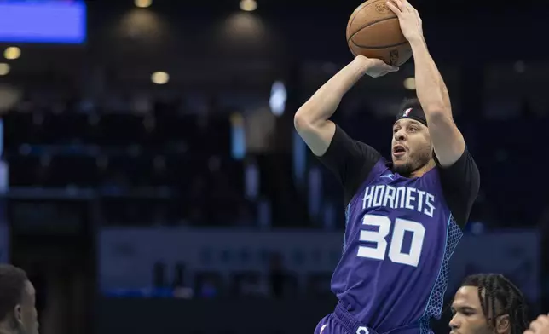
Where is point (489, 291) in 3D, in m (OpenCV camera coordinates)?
(0.95, 0.55, 8.02)

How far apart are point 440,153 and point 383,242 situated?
487 mm

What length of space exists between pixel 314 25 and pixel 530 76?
7.91 m

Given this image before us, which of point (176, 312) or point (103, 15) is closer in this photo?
point (176, 312)

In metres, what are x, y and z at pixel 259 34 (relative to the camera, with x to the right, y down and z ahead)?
(-0.25, -2.22, 30.64)

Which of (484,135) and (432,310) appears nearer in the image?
(432,310)

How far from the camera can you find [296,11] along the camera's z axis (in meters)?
30.8

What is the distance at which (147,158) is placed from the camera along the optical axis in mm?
27229

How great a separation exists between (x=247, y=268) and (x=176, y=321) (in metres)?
1.35

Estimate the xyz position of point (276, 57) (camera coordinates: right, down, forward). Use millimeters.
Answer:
(36, -1847, 30810)

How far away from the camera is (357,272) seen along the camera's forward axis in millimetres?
8325

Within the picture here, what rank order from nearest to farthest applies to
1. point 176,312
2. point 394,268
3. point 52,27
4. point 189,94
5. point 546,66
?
point 394,268 < point 176,312 < point 52,27 < point 546,66 < point 189,94

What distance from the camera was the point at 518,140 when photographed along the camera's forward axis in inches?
1157

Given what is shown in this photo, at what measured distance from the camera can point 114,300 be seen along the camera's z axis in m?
23.6

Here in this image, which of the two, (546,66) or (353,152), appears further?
(546,66)

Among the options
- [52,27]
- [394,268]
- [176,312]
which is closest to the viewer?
[394,268]

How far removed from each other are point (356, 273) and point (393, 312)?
0.28m

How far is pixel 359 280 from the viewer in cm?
830

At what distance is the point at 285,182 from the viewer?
2797 cm

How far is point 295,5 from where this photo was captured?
3081 centimetres

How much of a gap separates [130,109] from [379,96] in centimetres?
1153

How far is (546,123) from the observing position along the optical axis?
2978cm

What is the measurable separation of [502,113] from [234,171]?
16.8 metres
